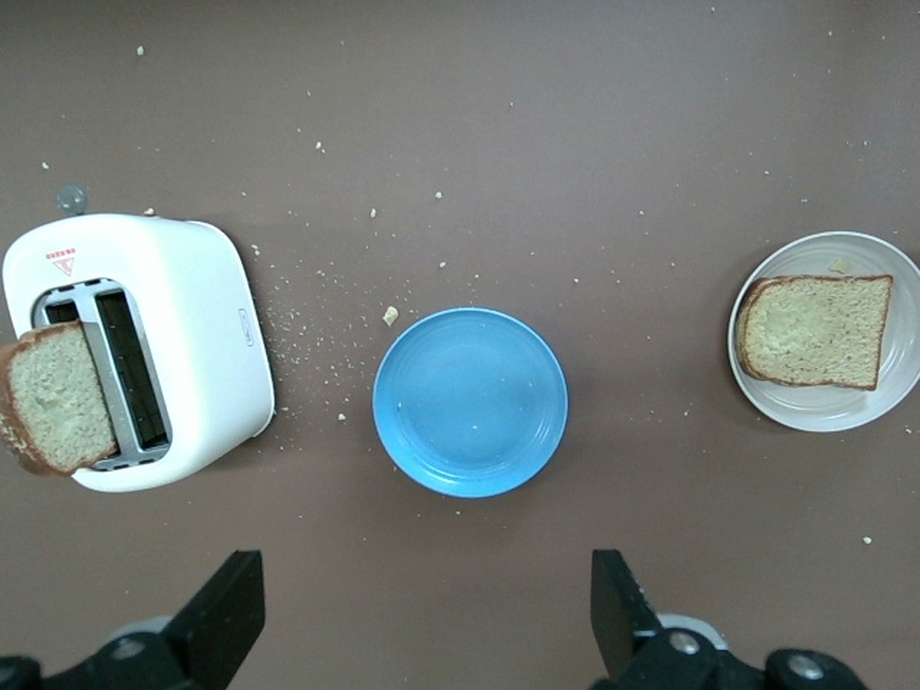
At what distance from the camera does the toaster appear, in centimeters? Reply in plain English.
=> Depth: 42.6 cm.
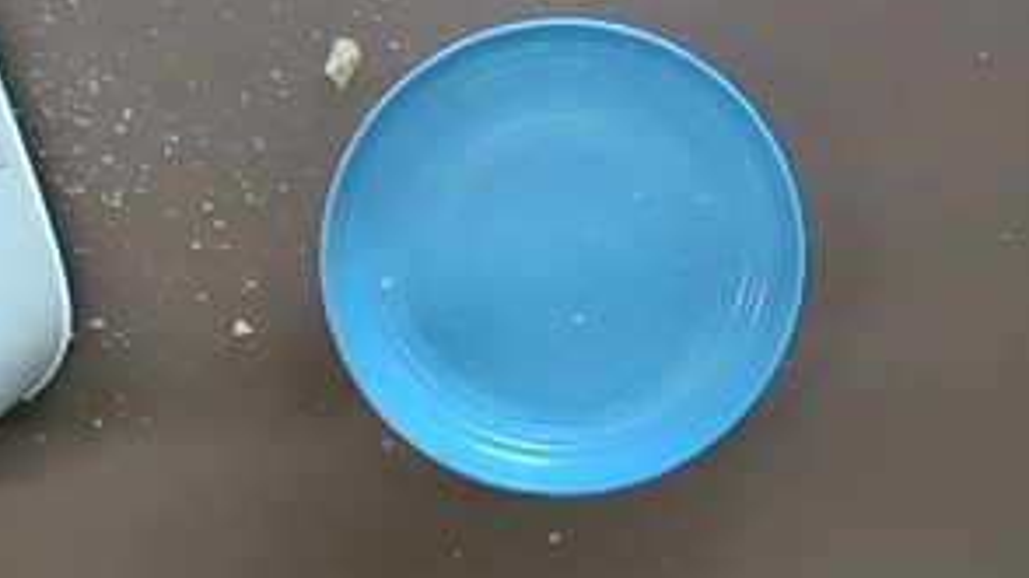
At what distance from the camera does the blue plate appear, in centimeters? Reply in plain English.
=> Depth: 57.0 cm.
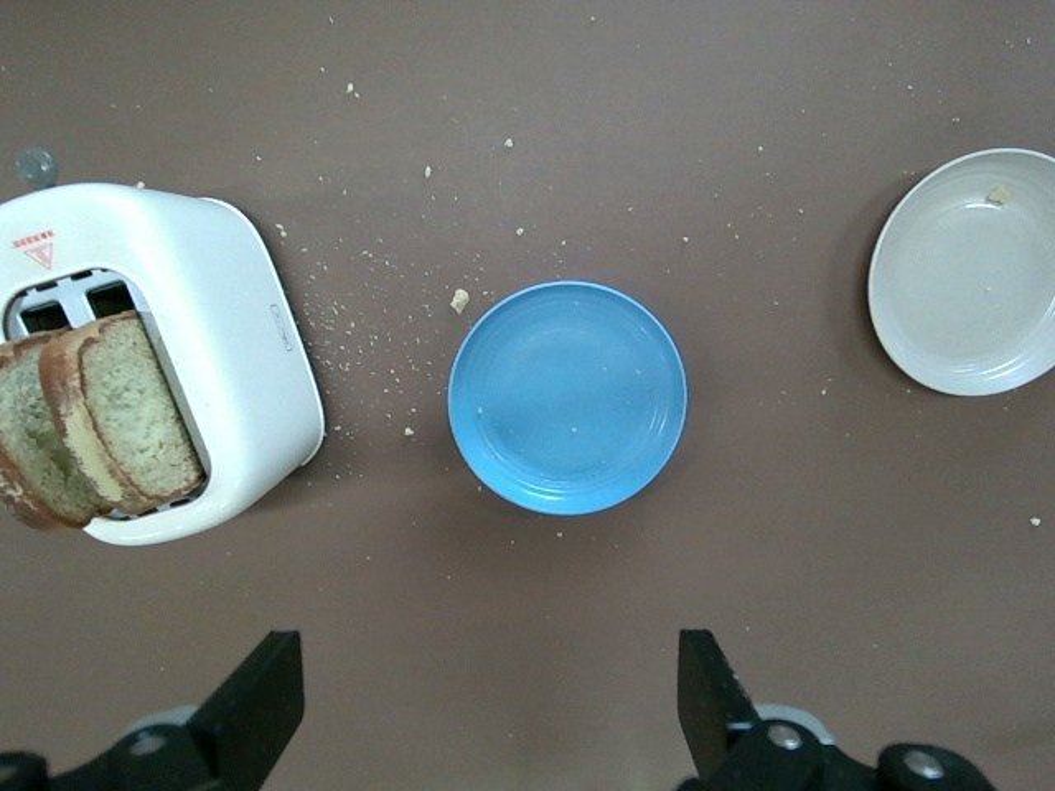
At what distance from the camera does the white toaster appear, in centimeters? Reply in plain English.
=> Depth: 36.5 cm.
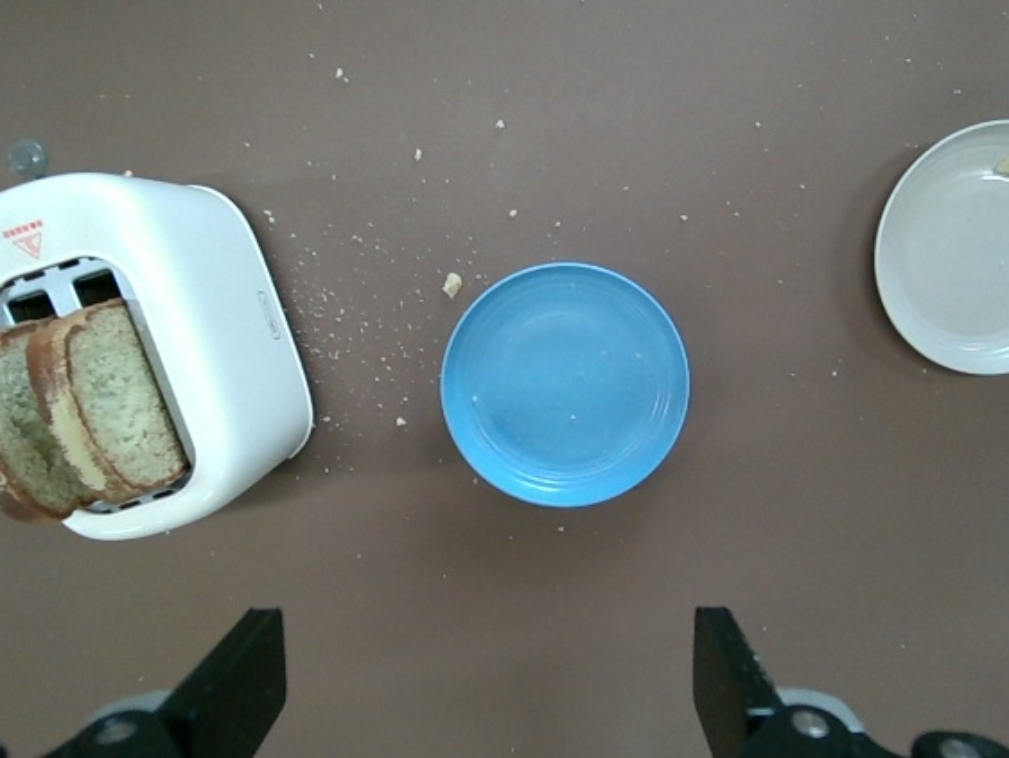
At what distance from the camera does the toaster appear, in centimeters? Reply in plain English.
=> Depth: 39.8 cm.
